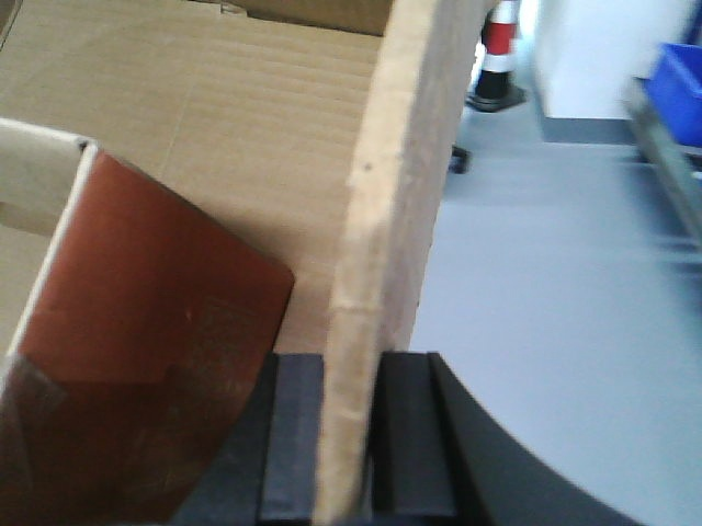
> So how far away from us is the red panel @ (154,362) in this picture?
6.1 in
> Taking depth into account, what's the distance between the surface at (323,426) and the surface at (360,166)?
1.6 in
